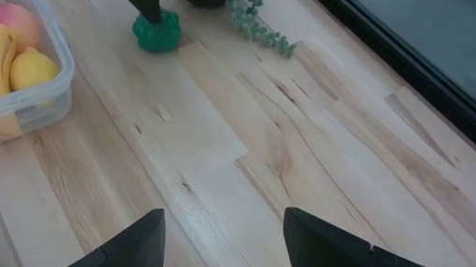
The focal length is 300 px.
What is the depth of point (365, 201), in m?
0.287
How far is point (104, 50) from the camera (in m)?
0.335
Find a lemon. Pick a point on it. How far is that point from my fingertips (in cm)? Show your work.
Where the fingertips would meet: at (226, 219), depth: about 10.9 cm
Lemon: at (34, 69), depth: about 26.4 cm
Ahead = object depth - fingertip depth = 26.4 - 10.9 = 15.5 cm
Right of the fingertips: about -15.3 cm
Down from the fingertips: about -10.5 cm
Straight-line distance = sqrt(ahead^2 + right^2 + down^2) = sqrt(15.5^2 + (-15.3)^2 + (-10.5)^2) = 24.2 cm
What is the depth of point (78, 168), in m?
0.273
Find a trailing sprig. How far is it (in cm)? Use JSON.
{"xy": [268, 38], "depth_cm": 35.7}
